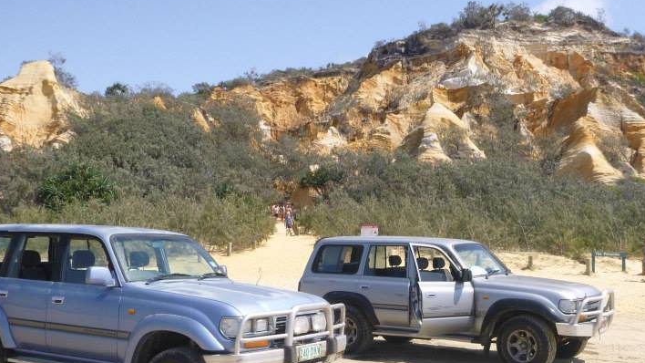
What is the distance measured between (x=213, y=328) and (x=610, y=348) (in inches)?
282

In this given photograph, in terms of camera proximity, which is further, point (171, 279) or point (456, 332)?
point (456, 332)

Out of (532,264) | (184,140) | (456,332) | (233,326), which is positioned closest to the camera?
(233,326)

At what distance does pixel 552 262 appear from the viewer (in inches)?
917

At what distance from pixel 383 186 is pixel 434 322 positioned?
3313cm

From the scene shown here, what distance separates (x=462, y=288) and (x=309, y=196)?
39.0 metres

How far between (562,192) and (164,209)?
20.0 meters

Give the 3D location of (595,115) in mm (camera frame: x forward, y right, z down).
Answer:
(51463, 20323, -4931)

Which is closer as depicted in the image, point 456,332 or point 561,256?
point 456,332

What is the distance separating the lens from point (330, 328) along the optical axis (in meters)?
6.69

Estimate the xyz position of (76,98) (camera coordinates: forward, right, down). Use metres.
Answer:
(49.70, -17.03, -5.75)

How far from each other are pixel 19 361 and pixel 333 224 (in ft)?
78.2

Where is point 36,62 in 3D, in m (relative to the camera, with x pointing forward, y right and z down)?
(48.66, -19.24, -8.00)

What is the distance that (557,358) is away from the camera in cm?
967

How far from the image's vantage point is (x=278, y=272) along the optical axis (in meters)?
22.6

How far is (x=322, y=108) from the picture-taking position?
72357 mm

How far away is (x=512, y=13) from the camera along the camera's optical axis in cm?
7404

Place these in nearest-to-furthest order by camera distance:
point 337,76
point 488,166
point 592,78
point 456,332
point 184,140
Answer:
1. point 456,332
2. point 488,166
3. point 184,140
4. point 592,78
5. point 337,76

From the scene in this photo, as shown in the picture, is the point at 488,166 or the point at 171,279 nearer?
the point at 171,279

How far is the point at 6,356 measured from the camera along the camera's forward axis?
7.12m

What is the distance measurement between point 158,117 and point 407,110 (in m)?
20.2

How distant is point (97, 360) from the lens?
6502 millimetres

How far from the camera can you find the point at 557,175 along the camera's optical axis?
45277 millimetres
